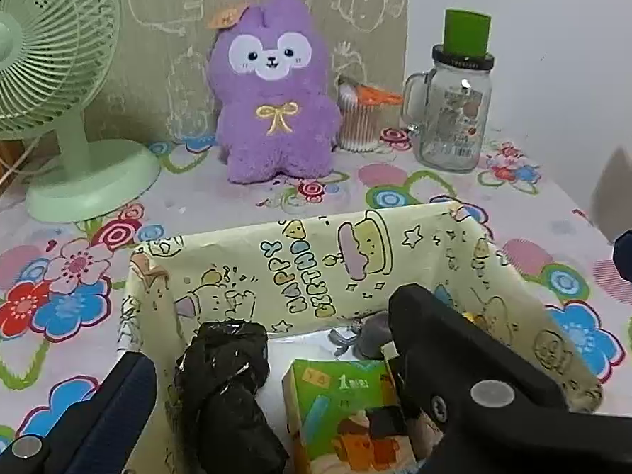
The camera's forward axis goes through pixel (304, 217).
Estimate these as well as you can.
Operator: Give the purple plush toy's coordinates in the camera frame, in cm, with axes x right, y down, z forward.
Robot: (-4.5, -18.7, 44.1)
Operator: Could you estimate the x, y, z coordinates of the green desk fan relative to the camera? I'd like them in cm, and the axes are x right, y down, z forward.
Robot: (-23.5, -18.0, 24.9)
